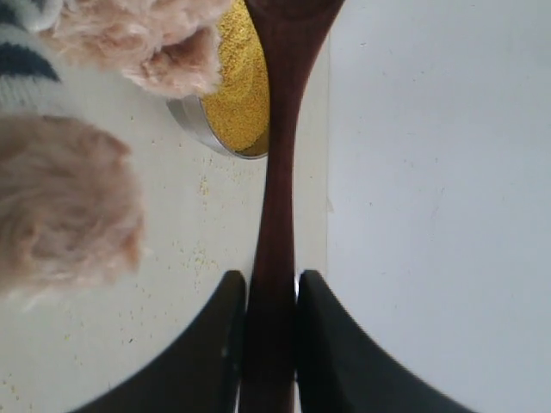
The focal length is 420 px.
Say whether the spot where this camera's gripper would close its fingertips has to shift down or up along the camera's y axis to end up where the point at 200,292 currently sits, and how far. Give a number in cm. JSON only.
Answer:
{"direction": "down", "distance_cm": 6.7}

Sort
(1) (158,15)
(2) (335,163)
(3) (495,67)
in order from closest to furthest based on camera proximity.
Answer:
1. (1) (158,15)
2. (3) (495,67)
3. (2) (335,163)

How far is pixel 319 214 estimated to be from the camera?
60.3 cm

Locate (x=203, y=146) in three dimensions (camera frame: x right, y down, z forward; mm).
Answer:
(-64, -38, 386)

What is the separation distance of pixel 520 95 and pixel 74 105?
0.42 m

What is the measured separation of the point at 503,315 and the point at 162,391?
54.2 centimetres

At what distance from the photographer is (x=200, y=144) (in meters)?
0.38

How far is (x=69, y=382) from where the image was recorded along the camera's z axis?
0.983 ft

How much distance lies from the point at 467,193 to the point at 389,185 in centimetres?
9.5

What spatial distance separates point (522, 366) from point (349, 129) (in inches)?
13.97

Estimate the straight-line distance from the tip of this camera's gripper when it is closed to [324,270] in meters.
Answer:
0.53

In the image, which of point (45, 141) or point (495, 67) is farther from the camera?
point (495, 67)

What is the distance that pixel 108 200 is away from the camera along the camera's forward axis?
9.9cm

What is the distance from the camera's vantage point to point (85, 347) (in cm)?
30.7

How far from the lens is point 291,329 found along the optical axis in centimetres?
10.1

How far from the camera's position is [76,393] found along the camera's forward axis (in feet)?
1.00

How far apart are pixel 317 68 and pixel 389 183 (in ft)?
0.58

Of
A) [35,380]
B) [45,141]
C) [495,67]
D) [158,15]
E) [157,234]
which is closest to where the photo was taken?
[45,141]

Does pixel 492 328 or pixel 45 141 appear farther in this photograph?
pixel 492 328

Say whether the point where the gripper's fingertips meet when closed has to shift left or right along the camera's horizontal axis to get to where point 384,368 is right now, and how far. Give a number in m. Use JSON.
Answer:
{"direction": "right", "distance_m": 0.019}

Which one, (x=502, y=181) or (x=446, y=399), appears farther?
(x=502, y=181)

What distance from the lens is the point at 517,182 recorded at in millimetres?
466

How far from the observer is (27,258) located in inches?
3.44

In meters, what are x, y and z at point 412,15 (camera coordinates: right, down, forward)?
(0.160, -0.200, 0.493)

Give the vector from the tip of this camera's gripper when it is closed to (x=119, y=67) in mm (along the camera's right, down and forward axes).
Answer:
(-61, -80, 51)

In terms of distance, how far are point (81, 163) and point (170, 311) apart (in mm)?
304

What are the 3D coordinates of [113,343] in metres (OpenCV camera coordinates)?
(-0.123, 0.119, 0.328)
